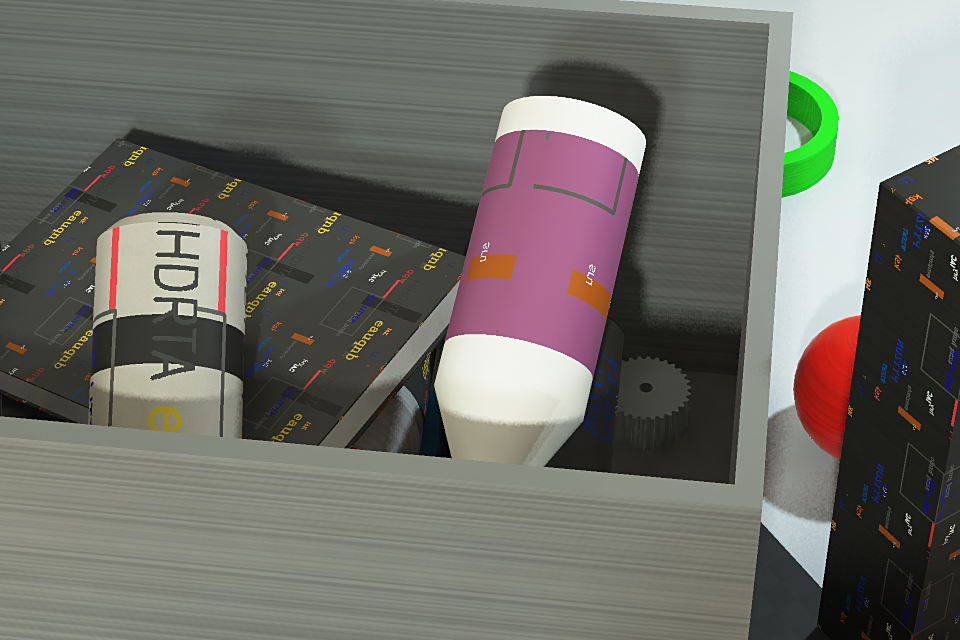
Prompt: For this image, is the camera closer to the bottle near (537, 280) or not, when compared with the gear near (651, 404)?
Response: yes

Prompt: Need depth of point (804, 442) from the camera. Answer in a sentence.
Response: The depth of point (804, 442) is 109.5 centimeters.

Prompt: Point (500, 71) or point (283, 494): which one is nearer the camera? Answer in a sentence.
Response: Depth-wise, of point (500, 71) and point (283, 494), the nearer is point (283, 494).

